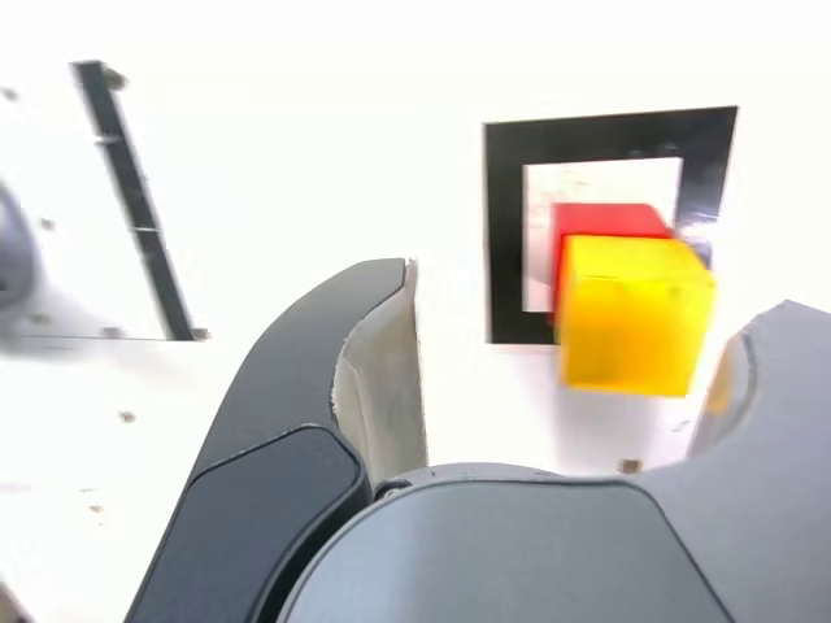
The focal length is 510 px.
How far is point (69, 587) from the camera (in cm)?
46.3
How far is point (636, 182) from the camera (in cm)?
21.1
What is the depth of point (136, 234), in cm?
27.3
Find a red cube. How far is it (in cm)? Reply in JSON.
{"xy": [575, 219], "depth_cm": 20.2}
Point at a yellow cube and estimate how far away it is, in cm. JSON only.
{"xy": [639, 295], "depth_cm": 15.1}
